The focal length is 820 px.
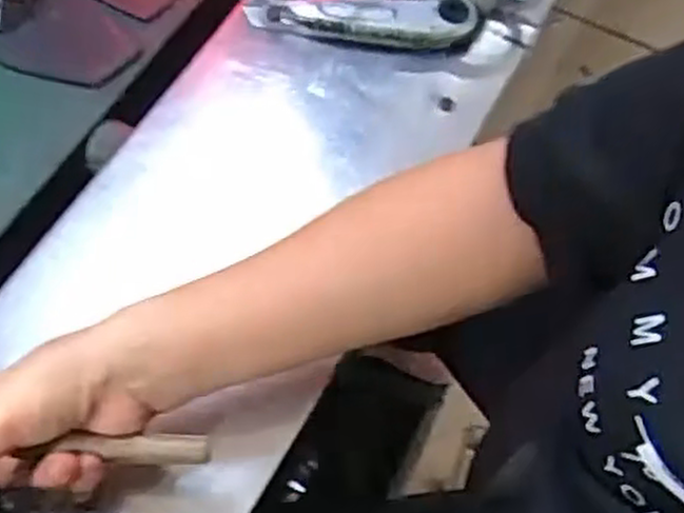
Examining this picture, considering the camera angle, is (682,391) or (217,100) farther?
(217,100)

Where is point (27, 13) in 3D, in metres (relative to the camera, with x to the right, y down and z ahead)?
(-0.235, -0.182, 0.598)

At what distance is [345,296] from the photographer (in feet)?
1.309

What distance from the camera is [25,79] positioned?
1.914 ft

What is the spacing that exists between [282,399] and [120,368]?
5.05 inches

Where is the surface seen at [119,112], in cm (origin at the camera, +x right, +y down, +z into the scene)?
(-16.0, -10.4, 57.8)

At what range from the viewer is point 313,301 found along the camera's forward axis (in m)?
0.398

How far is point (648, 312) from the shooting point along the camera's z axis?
0.986 ft

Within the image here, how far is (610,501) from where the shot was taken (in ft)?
0.982

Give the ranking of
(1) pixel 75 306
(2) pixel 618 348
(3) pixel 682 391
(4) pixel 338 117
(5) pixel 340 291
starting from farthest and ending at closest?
1. (4) pixel 338 117
2. (1) pixel 75 306
3. (5) pixel 340 291
4. (2) pixel 618 348
5. (3) pixel 682 391

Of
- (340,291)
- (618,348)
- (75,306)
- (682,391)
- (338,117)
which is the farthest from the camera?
(338,117)

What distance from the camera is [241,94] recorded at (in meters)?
0.565

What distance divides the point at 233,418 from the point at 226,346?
4.04 inches

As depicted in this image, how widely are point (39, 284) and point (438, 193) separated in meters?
0.258

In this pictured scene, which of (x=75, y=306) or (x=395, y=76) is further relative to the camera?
(x=395, y=76)

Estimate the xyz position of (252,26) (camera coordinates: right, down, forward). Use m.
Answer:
(-0.064, -0.164, 0.581)

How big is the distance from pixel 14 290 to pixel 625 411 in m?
0.357

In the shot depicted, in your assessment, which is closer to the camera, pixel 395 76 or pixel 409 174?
pixel 409 174

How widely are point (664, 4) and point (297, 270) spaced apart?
192.1 cm

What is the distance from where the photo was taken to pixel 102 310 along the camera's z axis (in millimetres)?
513

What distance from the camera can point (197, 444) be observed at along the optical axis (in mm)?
401

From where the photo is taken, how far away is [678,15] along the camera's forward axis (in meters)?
2.051

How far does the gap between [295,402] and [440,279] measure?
0.137 m
